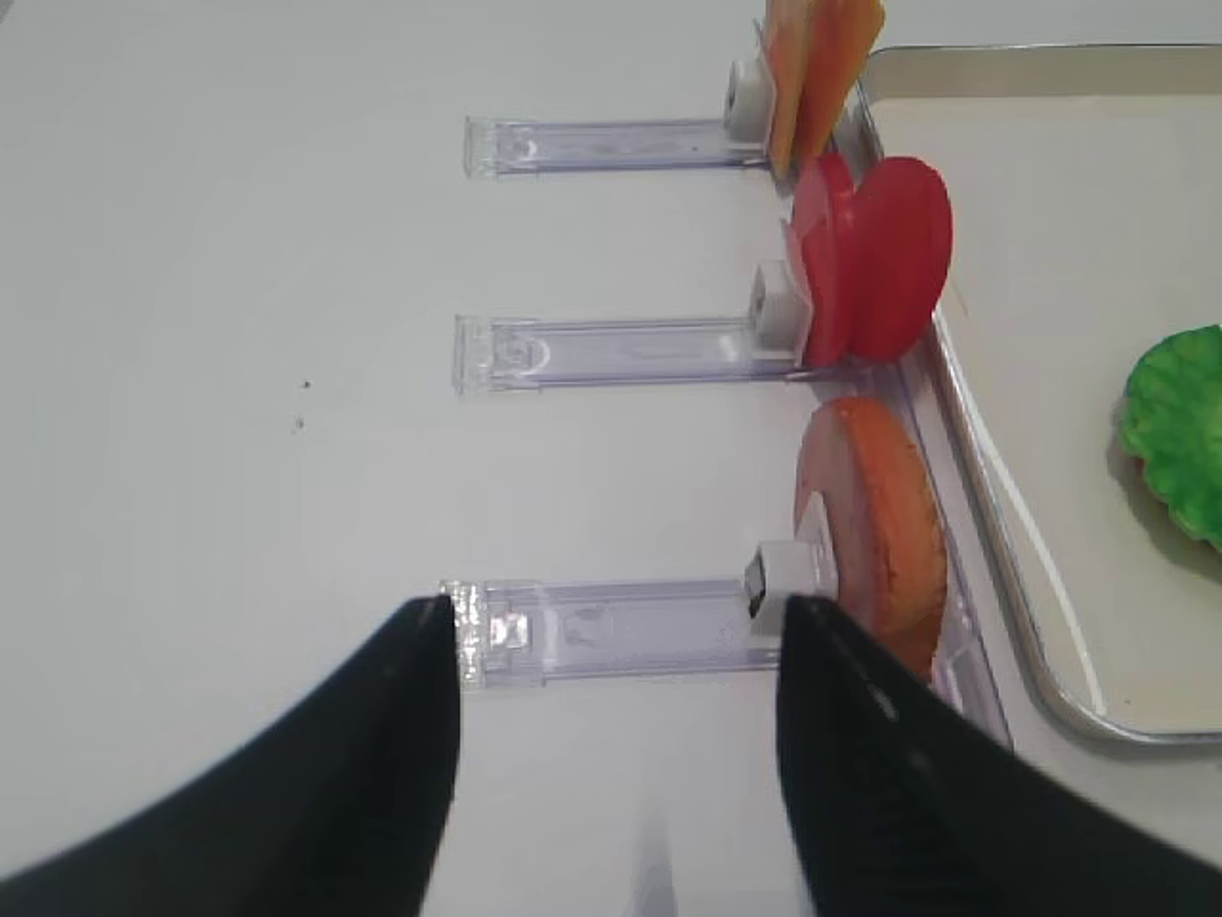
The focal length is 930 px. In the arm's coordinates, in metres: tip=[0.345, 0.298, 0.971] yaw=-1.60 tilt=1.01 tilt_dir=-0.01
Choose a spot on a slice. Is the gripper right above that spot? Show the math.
Slice: pixel (860, 457)
Spot straight below the gripper: (634, 905)
Error right in the image: about 0.065 m
Error up in the image: about 0.094 m
Image right, in the arm's axes = (cos(yaw), sin(yaw)) = (cos(-1.60), sin(-1.60)) = (-0.029, -1.000)
Image up, in the arm's axes = (-sin(yaw), cos(yaw)) = (1.000, -0.029)
Move = error right * image right + error up * image up = 0.065 * (-0.029, -1.000) + 0.094 * (1.000, -0.029) = (0.092, -0.068) m
Goal = tip + move = (0.345, 0.298) + (0.092, -0.068) = (0.437, 0.230) m
Distance to move = sqrt(0.092^2 + (-0.068)^2) = 0.114 m
Lined up (within 0.02 m)? 0.114 >= 0.02, so no
